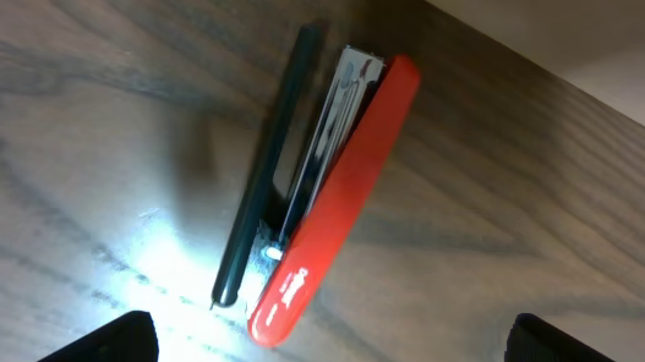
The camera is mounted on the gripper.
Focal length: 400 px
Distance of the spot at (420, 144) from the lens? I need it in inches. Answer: I'd say 5.7in.
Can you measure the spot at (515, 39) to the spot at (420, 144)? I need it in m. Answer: I get 0.049m.
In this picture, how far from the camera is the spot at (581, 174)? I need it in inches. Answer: Its depth is about 6.2in.
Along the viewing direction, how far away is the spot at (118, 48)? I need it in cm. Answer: It's 12.4cm away.
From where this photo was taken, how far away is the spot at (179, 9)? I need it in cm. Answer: Roughly 12.4cm.
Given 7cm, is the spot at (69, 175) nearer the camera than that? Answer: no
